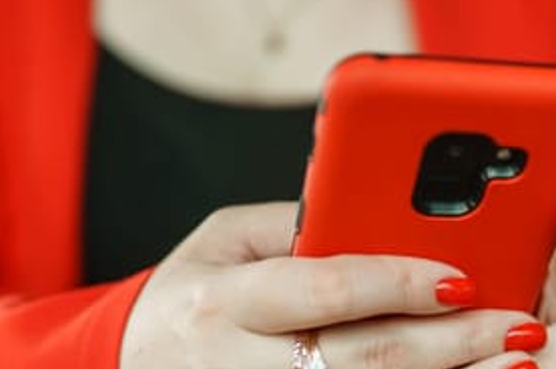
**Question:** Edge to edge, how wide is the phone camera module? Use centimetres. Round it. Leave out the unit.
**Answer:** 2

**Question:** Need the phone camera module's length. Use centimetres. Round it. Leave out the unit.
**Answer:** 3

